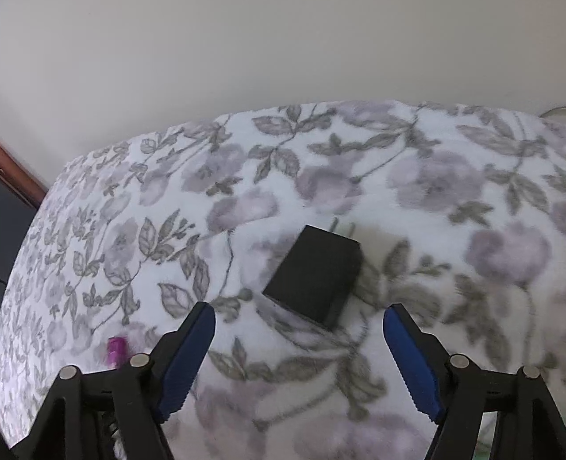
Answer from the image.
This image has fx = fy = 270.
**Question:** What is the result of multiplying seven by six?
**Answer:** Seven multiplied by six equals forty-two.

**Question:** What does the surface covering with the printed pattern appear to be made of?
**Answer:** It appears to be made of fabric.

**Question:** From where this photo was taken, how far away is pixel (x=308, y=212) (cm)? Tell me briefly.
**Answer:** It's 20.9 cm away.

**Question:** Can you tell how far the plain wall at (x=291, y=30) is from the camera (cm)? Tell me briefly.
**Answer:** About 23.3 cm.

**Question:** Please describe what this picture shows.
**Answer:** The picture shows a small black block-shaped object with metal prongs, resembling a plug adapter, lying on a floral-patterned cloth in front of a plain pale wall, with parts of a black gripper visible at the bottom.

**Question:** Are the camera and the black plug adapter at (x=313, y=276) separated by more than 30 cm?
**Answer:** No.

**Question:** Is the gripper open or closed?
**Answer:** The gripper is open.

